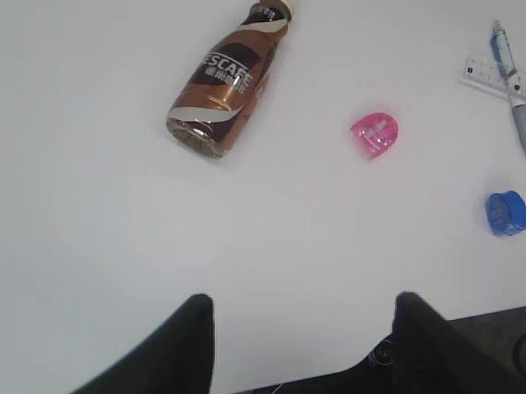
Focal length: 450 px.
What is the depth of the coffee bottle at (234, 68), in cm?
36.1
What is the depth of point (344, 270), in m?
0.402
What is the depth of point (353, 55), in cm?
44.5
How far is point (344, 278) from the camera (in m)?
0.400
